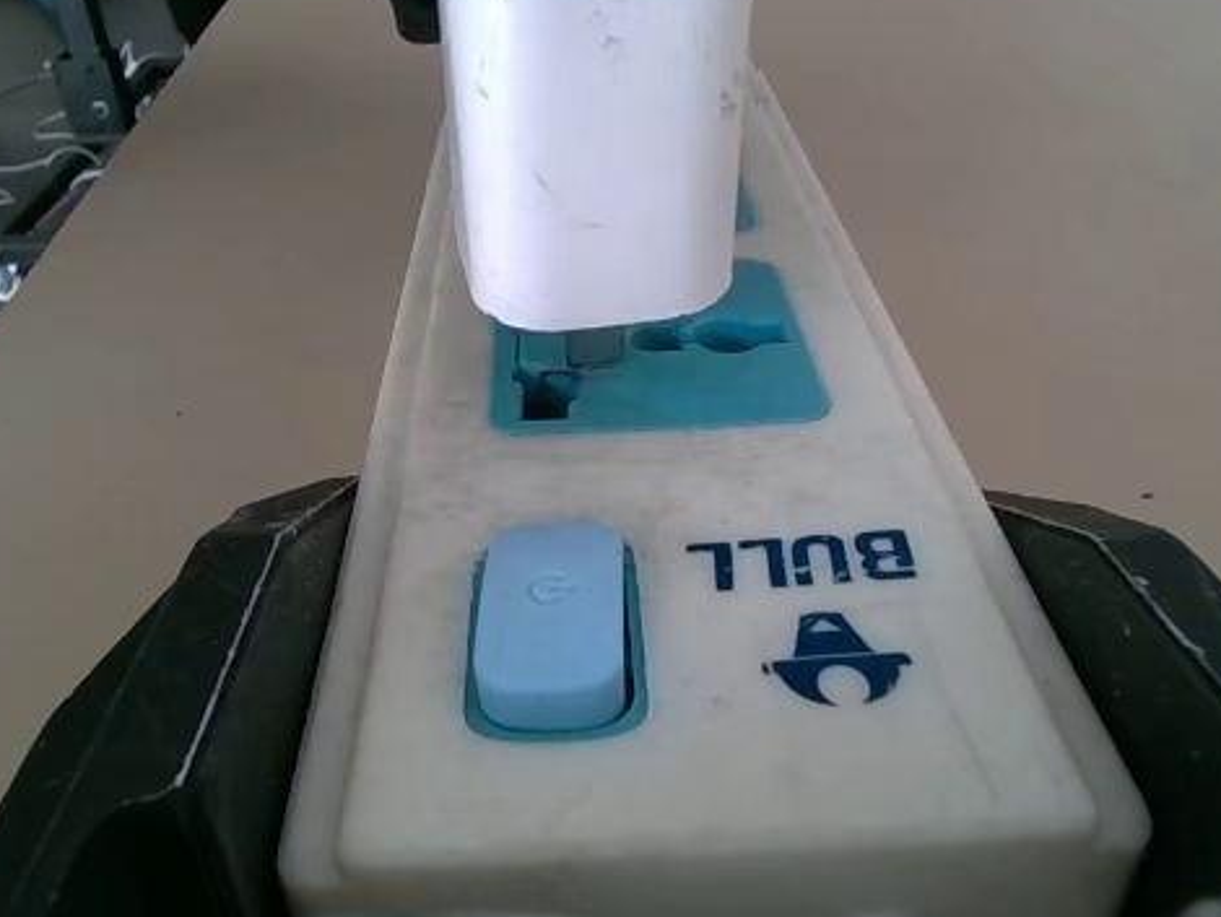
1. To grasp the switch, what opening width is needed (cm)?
~1.0 cm.
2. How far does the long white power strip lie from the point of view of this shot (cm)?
~6.5 cm.
